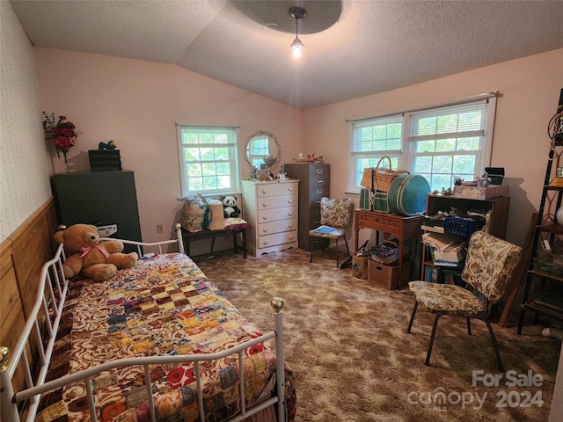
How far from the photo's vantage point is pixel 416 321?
8.04ft

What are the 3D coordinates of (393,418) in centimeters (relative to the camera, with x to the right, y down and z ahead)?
(62, 114, 156)

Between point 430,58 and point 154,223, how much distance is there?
364 cm

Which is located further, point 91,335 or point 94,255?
point 94,255

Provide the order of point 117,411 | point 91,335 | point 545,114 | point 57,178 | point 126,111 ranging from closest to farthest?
point 117,411 < point 91,335 < point 545,114 < point 57,178 < point 126,111

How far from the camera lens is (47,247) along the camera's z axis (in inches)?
87.6

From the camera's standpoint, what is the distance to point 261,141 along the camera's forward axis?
445 centimetres

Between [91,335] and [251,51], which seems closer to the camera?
[91,335]

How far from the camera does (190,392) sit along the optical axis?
111cm

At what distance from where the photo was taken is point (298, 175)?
428 centimetres

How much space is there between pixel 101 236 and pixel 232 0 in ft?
8.33

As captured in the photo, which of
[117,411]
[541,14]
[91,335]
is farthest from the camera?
[541,14]

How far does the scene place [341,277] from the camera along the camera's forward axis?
3.39 meters

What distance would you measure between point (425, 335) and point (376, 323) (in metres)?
0.37

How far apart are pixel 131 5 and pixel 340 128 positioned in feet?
9.11

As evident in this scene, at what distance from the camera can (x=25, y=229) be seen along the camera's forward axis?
1.62m

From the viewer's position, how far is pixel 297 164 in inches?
168

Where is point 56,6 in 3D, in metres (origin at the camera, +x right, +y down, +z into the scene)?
(-1.78, -1.62, 2.26)

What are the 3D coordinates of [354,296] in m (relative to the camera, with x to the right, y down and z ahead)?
(0.74, 0.88, 2.91)

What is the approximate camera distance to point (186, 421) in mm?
1083

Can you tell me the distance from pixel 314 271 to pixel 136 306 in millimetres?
2262

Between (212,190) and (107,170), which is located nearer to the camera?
(107,170)

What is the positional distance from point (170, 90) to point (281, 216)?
2.27m
